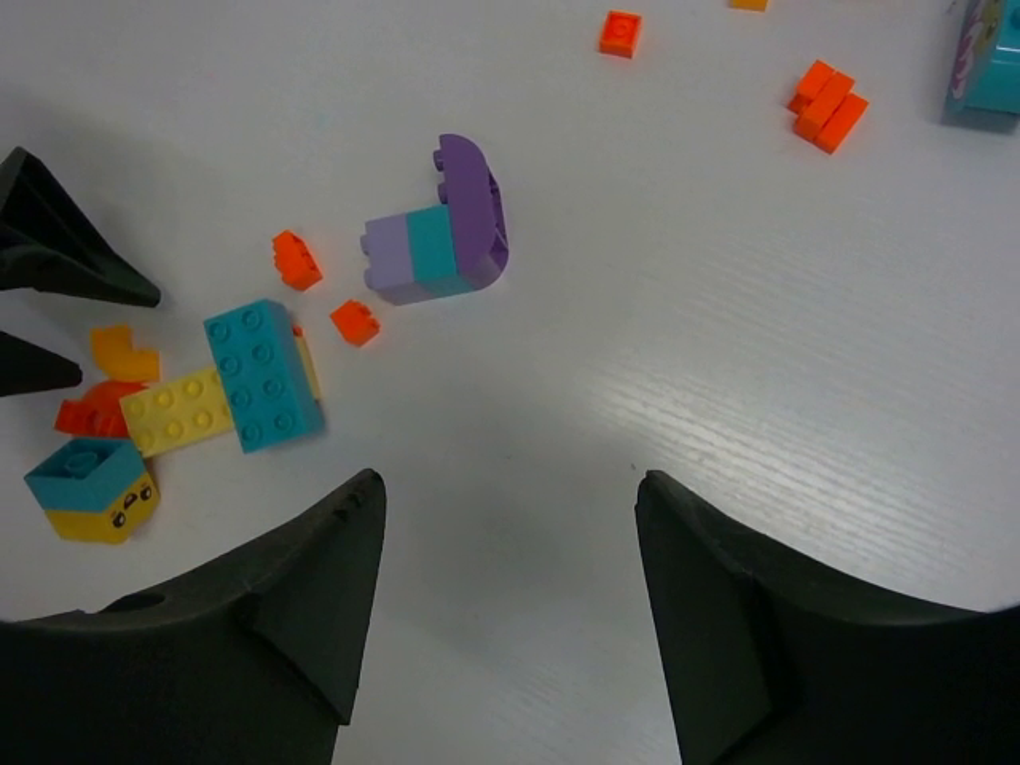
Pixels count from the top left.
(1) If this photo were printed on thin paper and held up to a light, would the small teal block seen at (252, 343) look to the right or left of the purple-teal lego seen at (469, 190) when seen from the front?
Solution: left
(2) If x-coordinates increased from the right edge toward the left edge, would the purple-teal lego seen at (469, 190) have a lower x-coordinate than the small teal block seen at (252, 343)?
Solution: yes
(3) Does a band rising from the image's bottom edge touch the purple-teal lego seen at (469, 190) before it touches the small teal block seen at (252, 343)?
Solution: no
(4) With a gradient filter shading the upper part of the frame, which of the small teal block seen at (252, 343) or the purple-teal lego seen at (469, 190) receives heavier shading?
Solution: the purple-teal lego
